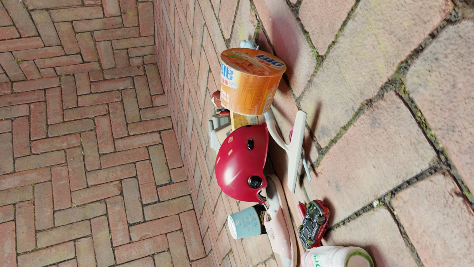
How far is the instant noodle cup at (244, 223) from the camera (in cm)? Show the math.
Edge pixels: (227, 218), (266, 210)
Physical size ~ 12.9 cm
Size in the image = sqrt((266 - 227)**2 + (218 - 210)**2) = 40 px
Focal length ~ 340 px
Distance from the camera = focal length * physical size / size in the image = 340 * 12.9 / 40 = 109.7 cm
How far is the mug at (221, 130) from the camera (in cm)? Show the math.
Edge pixels: (215, 113), (217, 152)
Physical size ~ 14.1 cm
Size in the image = sqrt((217 - 215)**2 + (152 - 113)**2) = 39 px
Distance from the camera = focal length * physical size / size in the image = 340 * 14.1 / 39 = 122.9 cm
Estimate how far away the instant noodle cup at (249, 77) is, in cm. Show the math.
Edge pixels: (252, 48), (252, 116)
Physical size ~ 15.5 cm
Size in the image = 116 - 48 = 68 px
Distance from the camera = focal length * physical size / size in the image = 340 * 15.5 / 68 = 77.5 cm
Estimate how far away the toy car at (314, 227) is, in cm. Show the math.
Edge pixels: (314, 199), (314, 247)
Physical size ~ 10.4 cm
Size in the image = 247 - 199 = 48 px
Distance from the camera = focal length * physical size / size in the image = 340 * 10.4 / 48 = 73.7 cm
